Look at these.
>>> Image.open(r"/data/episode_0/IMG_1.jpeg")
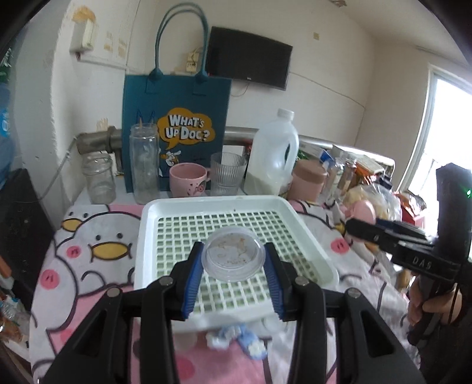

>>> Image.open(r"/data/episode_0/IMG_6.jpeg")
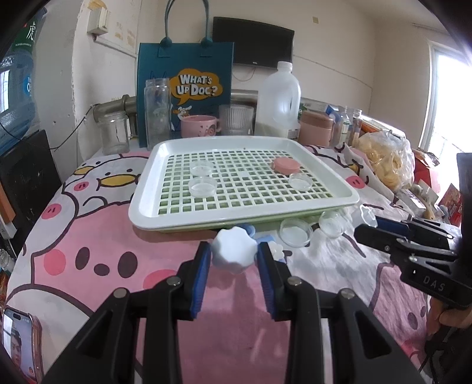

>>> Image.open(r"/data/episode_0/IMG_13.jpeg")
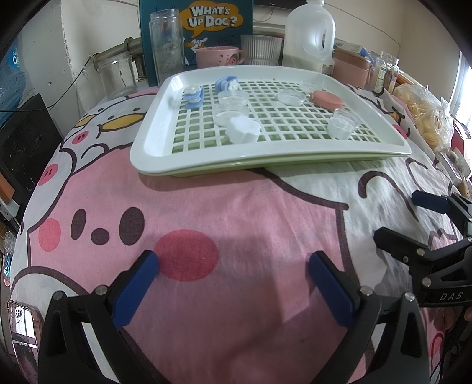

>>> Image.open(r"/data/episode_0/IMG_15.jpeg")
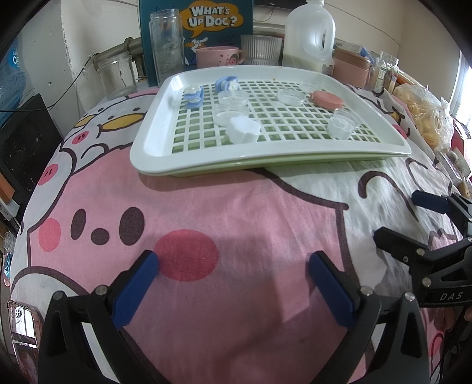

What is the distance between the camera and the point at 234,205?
0.134 meters.
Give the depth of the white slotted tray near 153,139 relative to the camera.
0.147 meters.
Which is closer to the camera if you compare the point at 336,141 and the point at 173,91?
The point at 336,141.
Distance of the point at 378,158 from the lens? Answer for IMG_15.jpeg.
0.160 meters.
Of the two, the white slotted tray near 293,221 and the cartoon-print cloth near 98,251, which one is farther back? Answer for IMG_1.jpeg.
The white slotted tray.
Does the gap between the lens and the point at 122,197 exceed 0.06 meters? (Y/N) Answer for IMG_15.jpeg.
Y.
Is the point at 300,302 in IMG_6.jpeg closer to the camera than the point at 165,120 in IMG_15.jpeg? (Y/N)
Y.
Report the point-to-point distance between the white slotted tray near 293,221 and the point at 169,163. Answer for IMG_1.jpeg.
0.331 meters.
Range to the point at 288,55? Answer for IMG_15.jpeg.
0.301 meters.
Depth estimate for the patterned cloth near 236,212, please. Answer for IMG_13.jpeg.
0.131 meters.
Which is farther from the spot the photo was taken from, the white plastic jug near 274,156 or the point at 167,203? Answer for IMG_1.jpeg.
The white plastic jug near 274,156.
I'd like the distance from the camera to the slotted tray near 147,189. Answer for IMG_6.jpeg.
0.222 meters.
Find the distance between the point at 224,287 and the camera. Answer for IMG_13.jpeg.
0.101 meters.
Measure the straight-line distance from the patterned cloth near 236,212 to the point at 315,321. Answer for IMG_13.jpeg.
0.093 meters.
